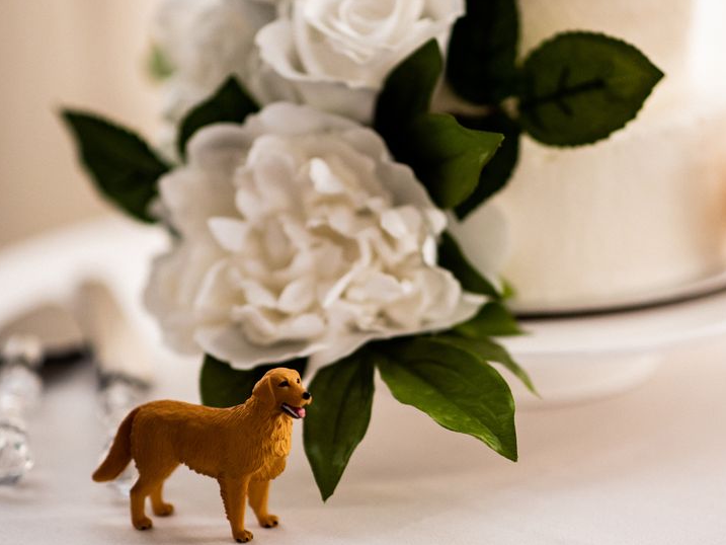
[request] What's the depth to the white cake stand at <651, 332>? A rough figure will do.
[reply] 638 mm.
[request] Tell me the distance from the viewpoint to the cake bottom tier at <631, 213>. A rough figure will do.
[reply] 678 mm.
[request] What depth would a depth sensor at the camera report for the golden retriever figurine at <211, 449>? A rough figure will do.
[reply] 565 mm.
[request] How far from the camera would you say the clear glass crystal at <4, 454> is? A rough figure will do.
[reply] 622 mm.
[request] What's the distance between the large green leaf at <430, 133> and the cake bottom tier at <631, 213>? A rough figure will do.
[reply] 106 mm.
[request] So is the large green leaf at <430, 133> further from the camera than 400 mm, would you say?
[reply] Yes.
